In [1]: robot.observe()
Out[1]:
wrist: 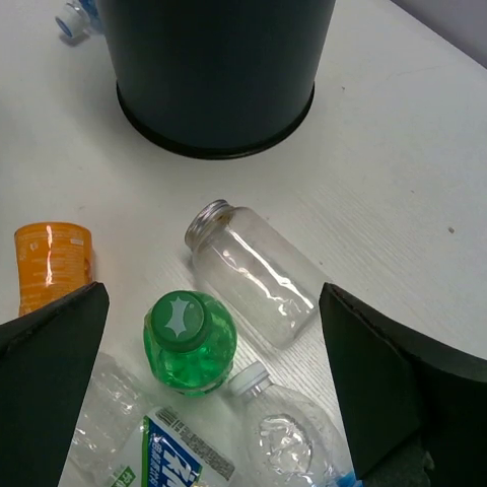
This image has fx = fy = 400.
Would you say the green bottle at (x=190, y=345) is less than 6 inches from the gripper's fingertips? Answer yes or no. Yes
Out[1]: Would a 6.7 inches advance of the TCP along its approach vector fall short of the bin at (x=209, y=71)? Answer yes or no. Yes
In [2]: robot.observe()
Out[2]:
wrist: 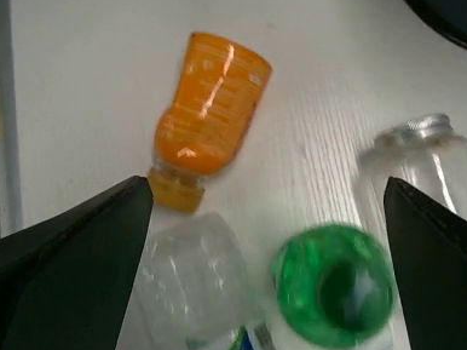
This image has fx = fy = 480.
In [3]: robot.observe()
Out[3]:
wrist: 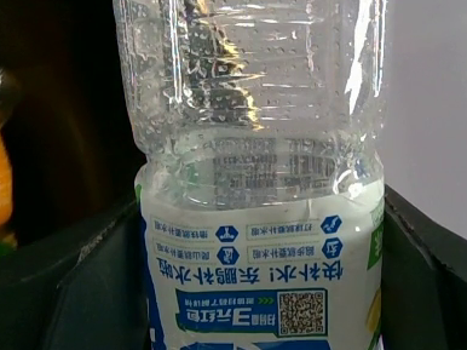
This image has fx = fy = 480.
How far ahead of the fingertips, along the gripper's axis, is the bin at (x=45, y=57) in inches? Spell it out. Five inches
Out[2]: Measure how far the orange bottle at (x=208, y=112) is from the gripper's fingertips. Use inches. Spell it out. Seven inches
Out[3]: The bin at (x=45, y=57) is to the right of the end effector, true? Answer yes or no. No
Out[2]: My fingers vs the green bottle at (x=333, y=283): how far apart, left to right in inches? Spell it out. One inch to the right
